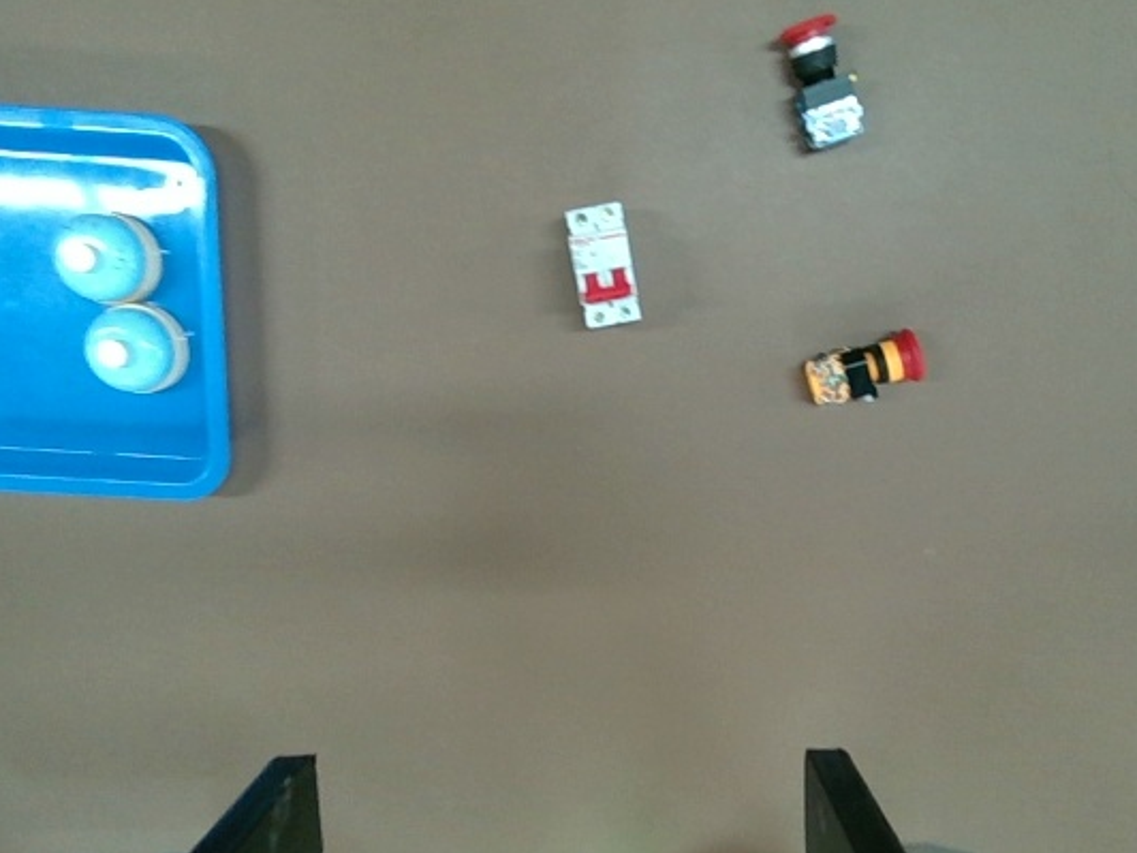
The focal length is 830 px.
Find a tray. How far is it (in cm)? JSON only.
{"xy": [20, 413], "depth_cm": 61.3}
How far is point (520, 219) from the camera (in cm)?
57.8
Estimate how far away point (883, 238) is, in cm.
57.7
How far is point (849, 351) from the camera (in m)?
0.576
